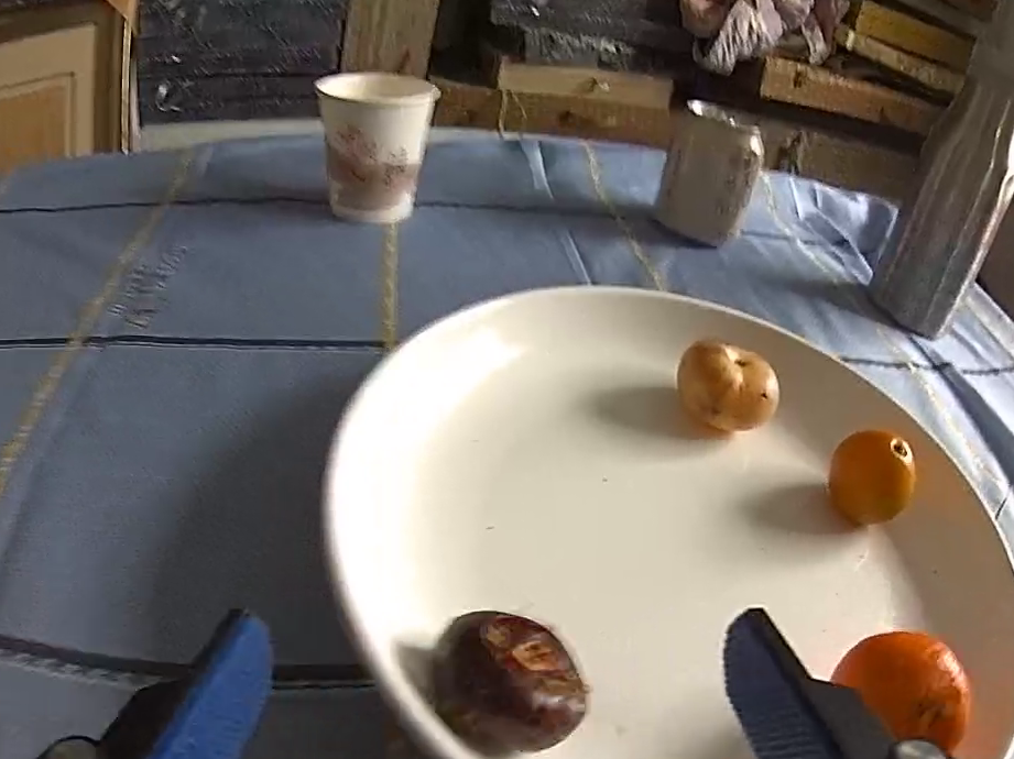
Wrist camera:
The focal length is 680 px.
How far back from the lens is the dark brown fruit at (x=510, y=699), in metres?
0.151 metres
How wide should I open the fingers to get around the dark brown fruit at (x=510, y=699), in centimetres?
3.8 centimetres
